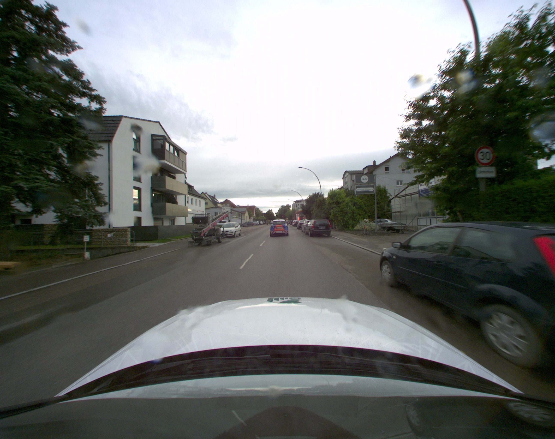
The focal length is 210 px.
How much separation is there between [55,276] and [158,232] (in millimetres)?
10753

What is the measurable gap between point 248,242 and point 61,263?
9.06m

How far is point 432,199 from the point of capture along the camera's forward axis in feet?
22.5

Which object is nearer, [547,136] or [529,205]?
[529,205]

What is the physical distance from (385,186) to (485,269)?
42258 mm

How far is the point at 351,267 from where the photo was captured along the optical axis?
246 inches

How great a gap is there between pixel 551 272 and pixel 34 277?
11065 millimetres

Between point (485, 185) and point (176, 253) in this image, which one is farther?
point (176, 253)

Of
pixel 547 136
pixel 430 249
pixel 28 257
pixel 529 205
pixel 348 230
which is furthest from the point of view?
pixel 348 230

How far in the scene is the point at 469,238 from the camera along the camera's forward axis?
9.53 ft

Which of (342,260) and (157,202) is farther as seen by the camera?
(157,202)

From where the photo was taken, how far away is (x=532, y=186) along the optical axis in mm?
4854

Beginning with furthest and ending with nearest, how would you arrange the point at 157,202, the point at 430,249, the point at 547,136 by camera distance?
the point at 157,202, the point at 547,136, the point at 430,249

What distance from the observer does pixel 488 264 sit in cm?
241

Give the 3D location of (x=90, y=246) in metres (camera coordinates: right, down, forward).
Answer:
(-11.08, 1.61, 12.07)

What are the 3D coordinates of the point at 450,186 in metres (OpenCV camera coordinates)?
(5.91, -1.11, 7.27)

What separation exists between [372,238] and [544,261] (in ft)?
42.4

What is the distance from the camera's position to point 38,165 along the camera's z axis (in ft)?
24.2

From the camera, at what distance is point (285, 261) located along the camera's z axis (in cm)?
720

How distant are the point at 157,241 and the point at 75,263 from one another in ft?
24.7

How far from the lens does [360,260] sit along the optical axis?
287 inches

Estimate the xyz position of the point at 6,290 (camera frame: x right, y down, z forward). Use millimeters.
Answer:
(-7018, 1807, 5303)

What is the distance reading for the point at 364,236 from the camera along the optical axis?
51.6 ft
